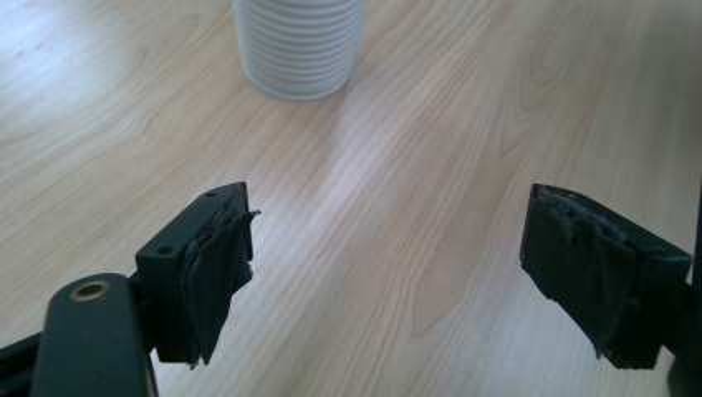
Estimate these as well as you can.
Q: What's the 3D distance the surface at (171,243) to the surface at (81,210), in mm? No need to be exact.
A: 137
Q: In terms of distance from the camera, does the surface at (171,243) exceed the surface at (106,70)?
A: no
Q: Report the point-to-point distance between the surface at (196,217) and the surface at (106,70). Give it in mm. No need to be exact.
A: 189
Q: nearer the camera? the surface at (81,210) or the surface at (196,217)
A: surface at (196,217)
